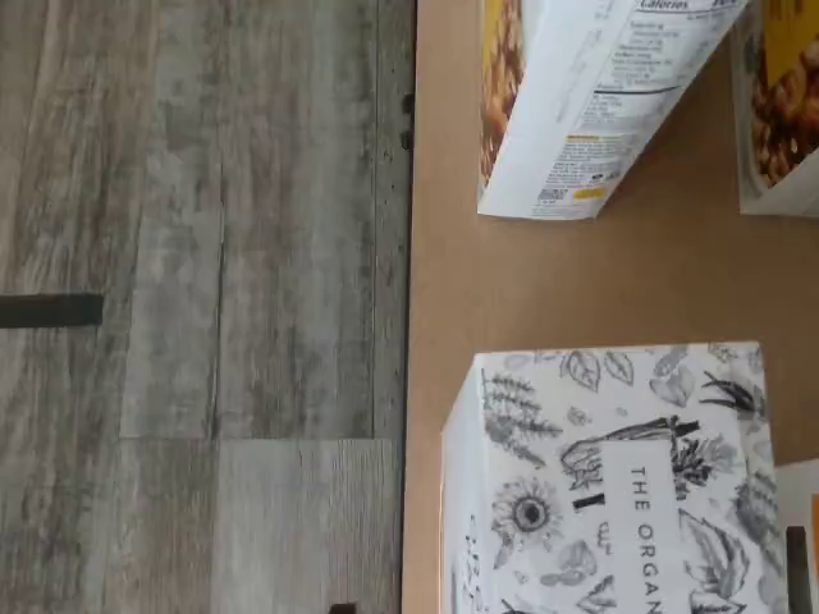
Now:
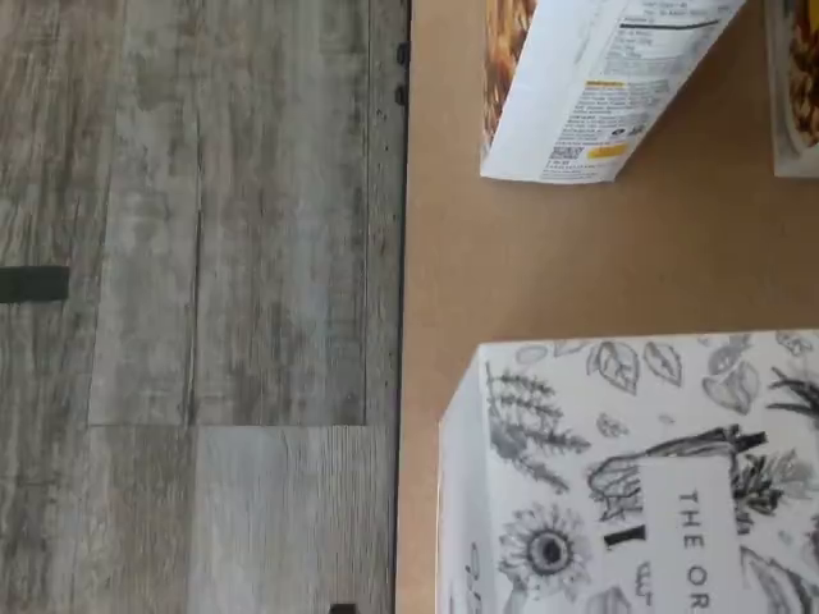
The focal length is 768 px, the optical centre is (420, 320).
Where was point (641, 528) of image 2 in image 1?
[601, 496]
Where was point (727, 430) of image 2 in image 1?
[669, 419]
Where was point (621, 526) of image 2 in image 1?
[586, 494]
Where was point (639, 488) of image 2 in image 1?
[600, 464]
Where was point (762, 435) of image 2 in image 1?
[696, 423]
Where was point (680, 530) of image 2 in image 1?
[632, 496]
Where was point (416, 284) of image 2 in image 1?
[420, 310]
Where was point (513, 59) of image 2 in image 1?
[505, 116]
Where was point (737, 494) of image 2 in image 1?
[676, 469]
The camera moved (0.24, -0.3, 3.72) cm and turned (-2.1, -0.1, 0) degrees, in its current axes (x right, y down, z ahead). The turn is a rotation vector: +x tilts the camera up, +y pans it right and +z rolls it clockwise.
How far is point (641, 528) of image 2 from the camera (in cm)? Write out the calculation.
Same point in image 1: (601, 496)
Lens distortion: small
With the camera's turn undone = (601, 496) rotated by (2.1, 0.1, 0) degrees = (601, 467)
Disparity in y = 467 - 528 = -61 px
Pixels from centre = 467 - 320 = 147 px
Depth = (focal length × move down - pixels from centre × move ahead) / disparity = (768 × (-0.3) - 147 × 3.72) / (-61) = (-230.4 - 546.84) / (-61) = -777.24 / (-61) = 12.7 cm
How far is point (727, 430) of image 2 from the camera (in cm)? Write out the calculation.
Same point in image 1: (669, 419)
Lens distortion: small
With the camera's turn undone = (669, 419) rotated by (2.1, 0.1, 0) degrees = (669, 391)
Disparity in x = 669 - 727 = -58 px
Pixels from centre = 669 - 420 = 249 px
Depth = (focal length × move right - pixels from centre × move ahead) / disparity = (768 × 0.24 - 249 × 3.72) / (-58) = (184.32 - 926.28) / (-58) = -741.96 / (-58) = 12.8 cm
